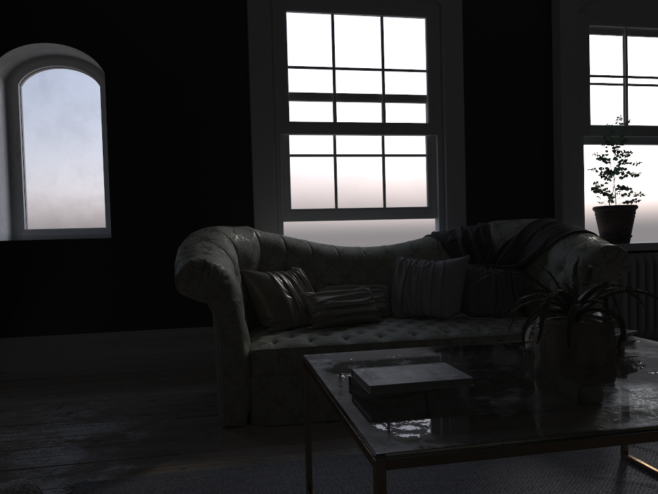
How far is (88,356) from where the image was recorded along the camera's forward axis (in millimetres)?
4536

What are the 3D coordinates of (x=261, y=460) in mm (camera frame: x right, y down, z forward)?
(-317, 943, 2664)

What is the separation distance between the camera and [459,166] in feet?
16.3

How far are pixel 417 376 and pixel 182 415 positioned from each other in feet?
7.12

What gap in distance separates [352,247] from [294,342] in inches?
51.9

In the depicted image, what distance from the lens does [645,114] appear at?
5345 millimetres

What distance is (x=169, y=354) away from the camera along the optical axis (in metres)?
4.65

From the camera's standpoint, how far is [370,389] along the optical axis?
1.57 meters

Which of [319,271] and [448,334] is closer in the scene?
[448,334]

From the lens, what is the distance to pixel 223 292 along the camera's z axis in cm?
310

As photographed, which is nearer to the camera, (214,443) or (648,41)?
(214,443)

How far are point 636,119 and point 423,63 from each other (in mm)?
2129

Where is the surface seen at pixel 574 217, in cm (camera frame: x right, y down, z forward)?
(223, -37, 517)

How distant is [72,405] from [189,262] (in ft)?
4.69

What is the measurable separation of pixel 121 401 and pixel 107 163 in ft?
6.96

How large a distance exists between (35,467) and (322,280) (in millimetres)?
2155

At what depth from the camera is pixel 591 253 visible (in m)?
3.54

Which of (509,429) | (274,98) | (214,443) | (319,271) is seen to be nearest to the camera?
(509,429)

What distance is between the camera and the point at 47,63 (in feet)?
15.5

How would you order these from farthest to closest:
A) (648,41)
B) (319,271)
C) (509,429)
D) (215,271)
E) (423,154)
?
1. (648,41)
2. (423,154)
3. (319,271)
4. (215,271)
5. (509,429)

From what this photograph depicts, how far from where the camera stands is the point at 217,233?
371 centimetres

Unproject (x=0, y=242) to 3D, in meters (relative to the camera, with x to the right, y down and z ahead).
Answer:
(-2.54, -0.13, 4.42)

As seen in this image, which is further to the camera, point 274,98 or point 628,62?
point 628,62
